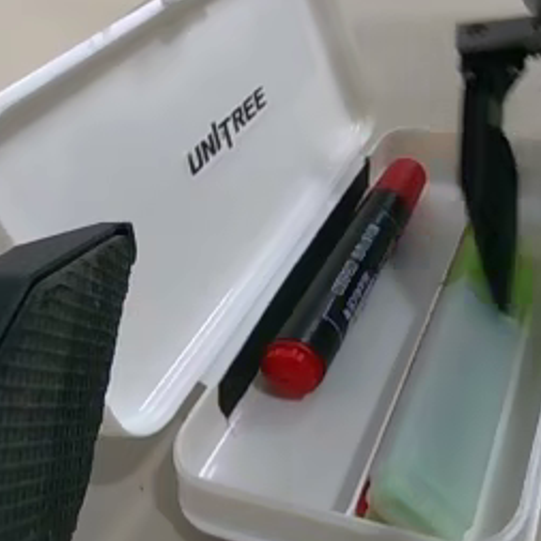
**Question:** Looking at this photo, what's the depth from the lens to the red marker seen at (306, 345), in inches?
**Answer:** It's roughly 8.4 inches from the lens.

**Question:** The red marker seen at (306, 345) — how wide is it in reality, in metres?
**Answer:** 0.015 metres

